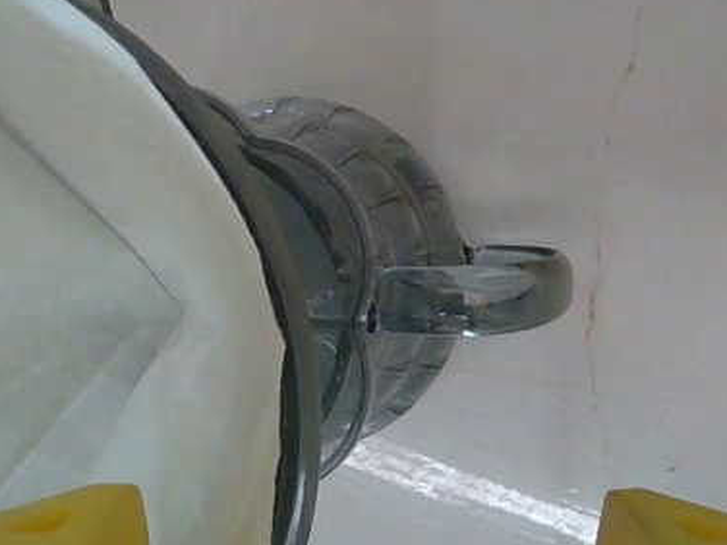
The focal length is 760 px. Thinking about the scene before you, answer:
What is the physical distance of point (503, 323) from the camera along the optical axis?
166 mm

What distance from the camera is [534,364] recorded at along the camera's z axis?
0.244 metres

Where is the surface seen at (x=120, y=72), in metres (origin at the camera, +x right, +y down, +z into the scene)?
(-0.031, -0.025, 0.095)

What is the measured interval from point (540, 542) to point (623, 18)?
16.8 centimetres

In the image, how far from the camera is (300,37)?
0.251 meters

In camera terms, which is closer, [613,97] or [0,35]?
[0,35]

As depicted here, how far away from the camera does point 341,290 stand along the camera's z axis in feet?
0.509

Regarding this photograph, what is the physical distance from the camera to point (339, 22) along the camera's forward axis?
24.8cm

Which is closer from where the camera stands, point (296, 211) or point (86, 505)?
point (86, 505)

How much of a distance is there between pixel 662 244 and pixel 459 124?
0.073 metres

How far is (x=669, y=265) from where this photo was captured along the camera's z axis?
23.3cm

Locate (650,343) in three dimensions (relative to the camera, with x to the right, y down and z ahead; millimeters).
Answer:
(89, 22, 236)

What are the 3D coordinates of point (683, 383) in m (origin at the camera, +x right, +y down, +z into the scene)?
(0.099, 0.034, 0.235)

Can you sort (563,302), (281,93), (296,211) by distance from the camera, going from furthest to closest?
(281,93) → (563,302) → (296,211)

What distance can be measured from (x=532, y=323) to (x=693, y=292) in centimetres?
8.7

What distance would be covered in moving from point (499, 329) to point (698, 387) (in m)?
0.103

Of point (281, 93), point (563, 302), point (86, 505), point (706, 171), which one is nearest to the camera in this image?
point (86, 505)

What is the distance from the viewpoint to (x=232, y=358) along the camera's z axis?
103 mm

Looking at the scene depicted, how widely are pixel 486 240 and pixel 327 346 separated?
0.339 ft

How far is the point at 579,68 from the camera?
0.765 feet

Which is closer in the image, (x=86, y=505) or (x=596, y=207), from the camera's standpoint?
(x=86, y=505)

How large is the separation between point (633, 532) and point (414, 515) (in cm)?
18.2

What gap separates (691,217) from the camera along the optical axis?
0.756 feet
